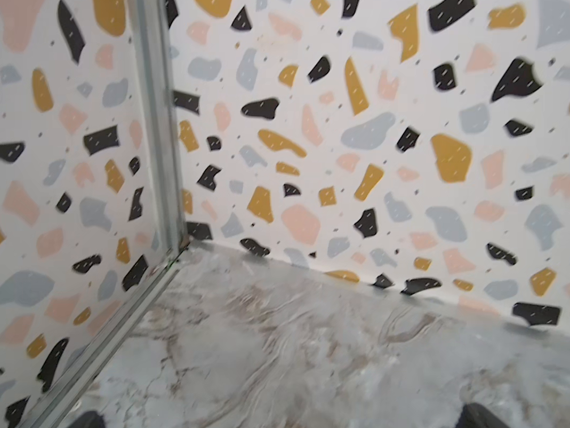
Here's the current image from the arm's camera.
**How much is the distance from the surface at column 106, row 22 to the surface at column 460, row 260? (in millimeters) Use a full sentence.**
distance from the surface at column 106, row 22 to the surface at column 460, row 260 is roughly 497 mm

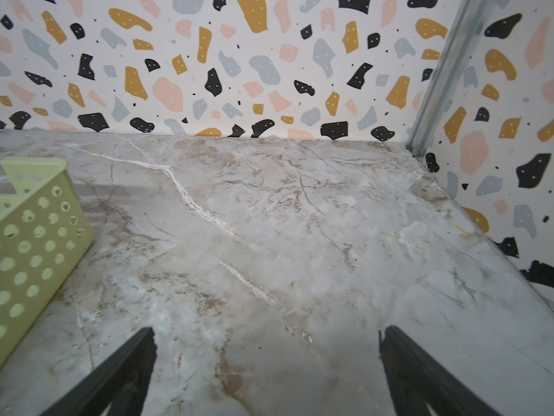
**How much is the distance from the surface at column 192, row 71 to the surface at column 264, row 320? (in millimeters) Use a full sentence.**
distance from the surface at column 192, row 71 to the surface at column 264, row 320 is roughly 414 mm

